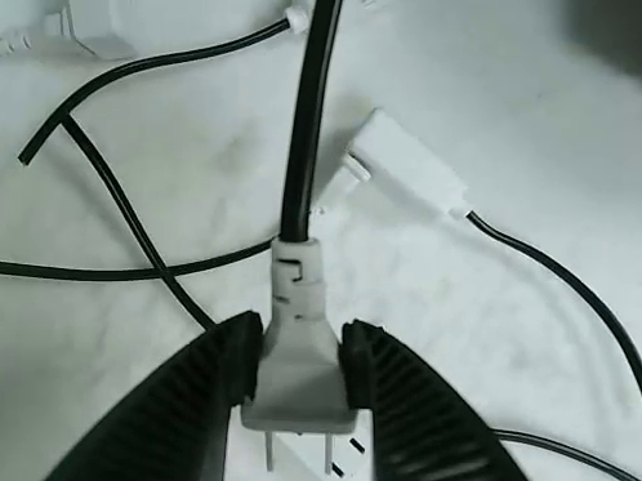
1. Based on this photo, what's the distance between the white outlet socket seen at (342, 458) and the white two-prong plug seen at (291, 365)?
about 13.4 cm
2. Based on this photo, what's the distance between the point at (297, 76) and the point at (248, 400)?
about 18.5 cm
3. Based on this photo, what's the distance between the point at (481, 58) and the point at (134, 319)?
about 19.7 cm
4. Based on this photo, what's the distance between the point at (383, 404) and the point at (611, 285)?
about 19.7 cm
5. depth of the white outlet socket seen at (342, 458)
about 24.1 cm
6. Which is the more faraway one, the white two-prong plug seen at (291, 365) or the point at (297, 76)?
the point at (297, 76)
